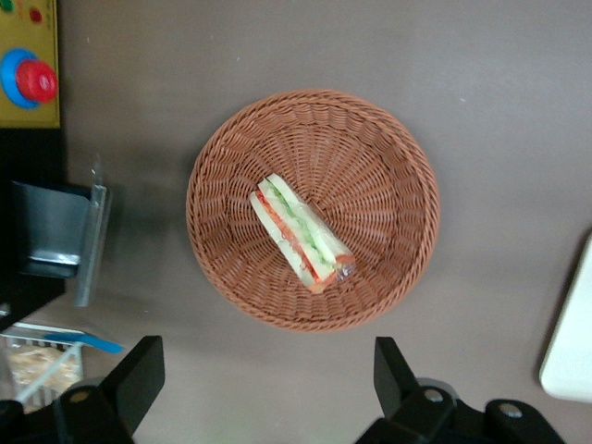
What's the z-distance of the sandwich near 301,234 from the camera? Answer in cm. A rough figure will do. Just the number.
38
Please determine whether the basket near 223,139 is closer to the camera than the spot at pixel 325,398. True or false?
True.
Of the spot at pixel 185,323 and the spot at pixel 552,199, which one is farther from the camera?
spot at pixel 185,323
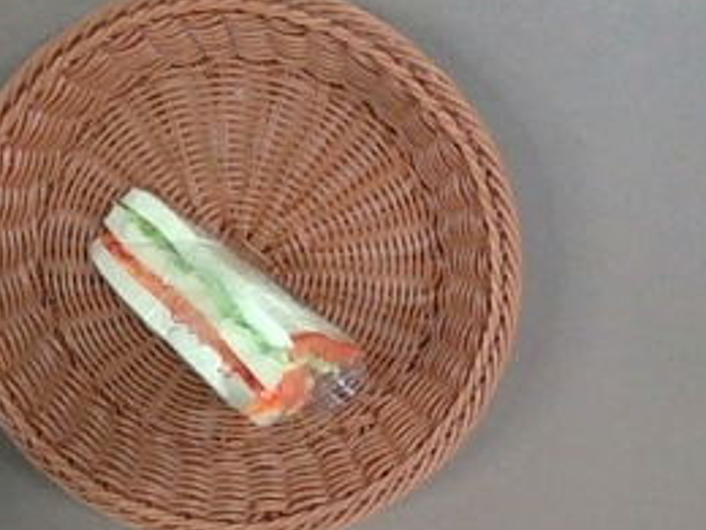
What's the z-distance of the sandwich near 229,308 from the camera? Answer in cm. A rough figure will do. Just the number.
50
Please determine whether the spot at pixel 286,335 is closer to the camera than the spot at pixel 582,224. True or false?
True.
